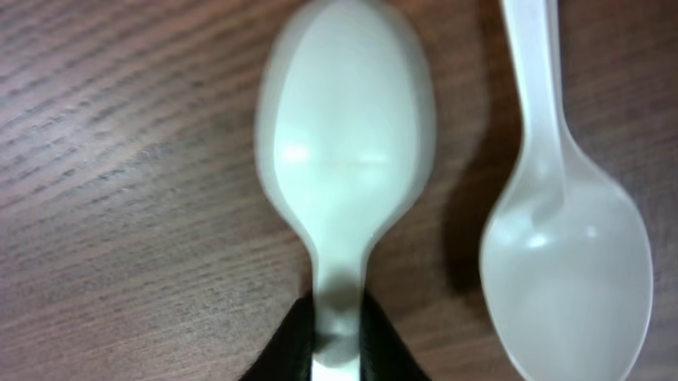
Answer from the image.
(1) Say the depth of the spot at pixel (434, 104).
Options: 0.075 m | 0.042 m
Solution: 0.075 m
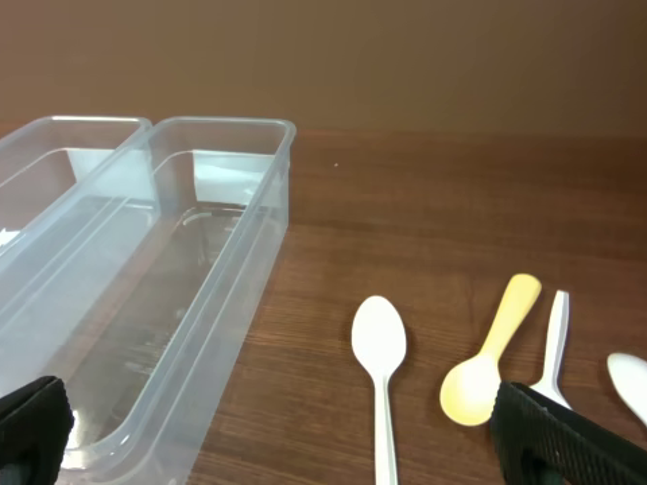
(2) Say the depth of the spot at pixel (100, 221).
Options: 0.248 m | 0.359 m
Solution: 0.359 m
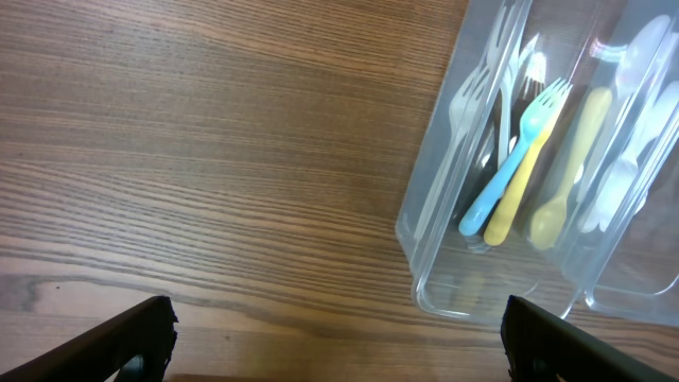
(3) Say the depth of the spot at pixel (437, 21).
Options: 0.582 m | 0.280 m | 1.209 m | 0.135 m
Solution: 0.280 m
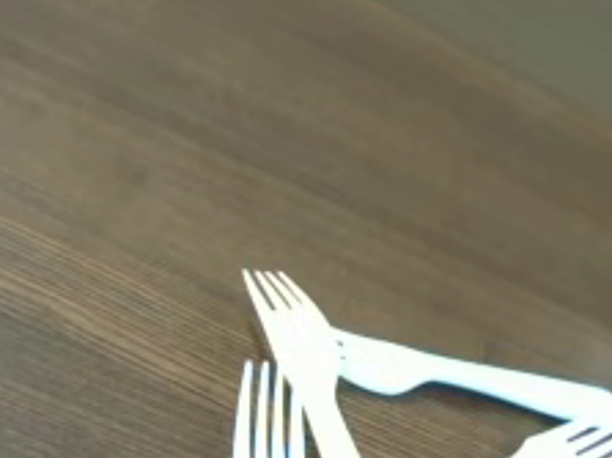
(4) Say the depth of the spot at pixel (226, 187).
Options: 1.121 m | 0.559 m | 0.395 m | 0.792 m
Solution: 0.395 m
